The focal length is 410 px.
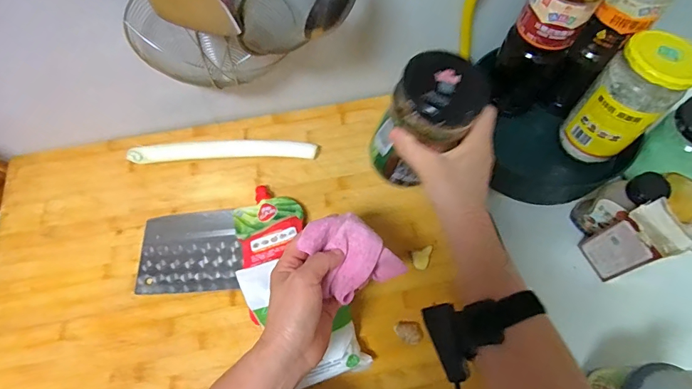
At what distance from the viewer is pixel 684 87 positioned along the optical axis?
43.6 cm

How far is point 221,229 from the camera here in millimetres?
569

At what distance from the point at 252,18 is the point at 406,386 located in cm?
44.2

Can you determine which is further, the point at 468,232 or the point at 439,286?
the point at 439,286

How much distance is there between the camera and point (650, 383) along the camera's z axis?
394 mm

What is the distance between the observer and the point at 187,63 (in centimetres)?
52.2

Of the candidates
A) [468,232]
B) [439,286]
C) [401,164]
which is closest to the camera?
[468,232]

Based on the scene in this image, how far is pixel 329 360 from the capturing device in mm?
460

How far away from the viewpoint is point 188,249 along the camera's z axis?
557 mm

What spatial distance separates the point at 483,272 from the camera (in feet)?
1.247

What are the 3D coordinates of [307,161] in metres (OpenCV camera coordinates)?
(-0.057, -0.050, 0.618)

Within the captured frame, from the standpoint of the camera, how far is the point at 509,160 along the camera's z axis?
2.212ft

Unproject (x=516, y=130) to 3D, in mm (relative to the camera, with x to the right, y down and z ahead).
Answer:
(273, -102, 661)

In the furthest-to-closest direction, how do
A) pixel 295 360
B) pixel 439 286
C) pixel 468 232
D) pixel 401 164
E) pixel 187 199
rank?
pixel 187 199
pixel 439 286
pixel 401 164
pixel 468 232
pixel 295 360

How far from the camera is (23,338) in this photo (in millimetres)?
514

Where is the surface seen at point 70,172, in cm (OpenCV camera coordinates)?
(-41.0, -3.2, 61.5)

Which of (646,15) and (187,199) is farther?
(187,199)

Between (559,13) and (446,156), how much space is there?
0.227 metres

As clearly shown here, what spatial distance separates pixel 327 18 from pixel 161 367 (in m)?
0.444

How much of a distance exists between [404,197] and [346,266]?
0.201 metres

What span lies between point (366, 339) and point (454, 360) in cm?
15.6

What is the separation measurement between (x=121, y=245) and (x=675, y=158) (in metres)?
0.753

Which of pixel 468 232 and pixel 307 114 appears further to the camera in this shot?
pixel 307 114
